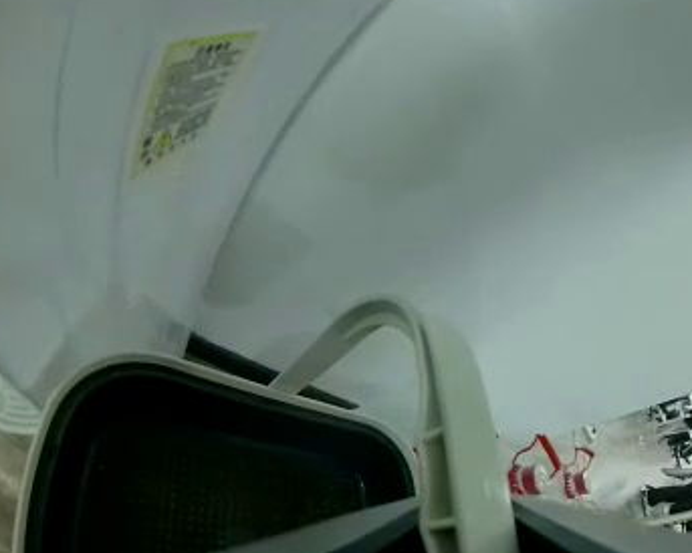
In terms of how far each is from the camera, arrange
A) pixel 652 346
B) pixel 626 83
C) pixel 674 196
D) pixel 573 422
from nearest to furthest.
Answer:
pixel 626 83
pixel 674 196
pixel 652 346
pixel 573 422

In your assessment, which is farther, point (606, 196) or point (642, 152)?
point (606, 196)

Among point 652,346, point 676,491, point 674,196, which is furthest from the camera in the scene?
point 676,491

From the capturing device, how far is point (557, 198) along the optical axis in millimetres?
277

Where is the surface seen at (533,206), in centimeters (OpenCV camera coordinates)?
(19.8, -8.7, 29.5)

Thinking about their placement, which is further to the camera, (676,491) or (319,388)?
(676,491)

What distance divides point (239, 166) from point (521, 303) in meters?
0.39

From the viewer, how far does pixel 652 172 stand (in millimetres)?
212

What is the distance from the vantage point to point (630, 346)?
0.37 m

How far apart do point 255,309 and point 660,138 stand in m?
0.62

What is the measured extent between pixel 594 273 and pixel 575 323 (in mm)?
112

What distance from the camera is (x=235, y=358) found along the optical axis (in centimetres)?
70.1

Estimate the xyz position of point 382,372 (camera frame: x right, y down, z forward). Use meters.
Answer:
(0.069, 0.200, 0.625)

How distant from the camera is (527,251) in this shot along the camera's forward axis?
333mm

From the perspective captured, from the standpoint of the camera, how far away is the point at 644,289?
296mm

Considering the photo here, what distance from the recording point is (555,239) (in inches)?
12.15

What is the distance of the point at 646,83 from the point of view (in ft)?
0.56

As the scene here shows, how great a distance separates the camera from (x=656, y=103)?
0.578ft

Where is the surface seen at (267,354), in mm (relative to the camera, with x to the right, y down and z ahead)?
(-173, 160, 670)

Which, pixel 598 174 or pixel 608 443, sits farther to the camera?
pixel 608 443

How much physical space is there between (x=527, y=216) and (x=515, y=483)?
1.566 ft

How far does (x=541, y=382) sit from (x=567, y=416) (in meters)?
0.24

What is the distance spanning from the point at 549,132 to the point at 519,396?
0.57m
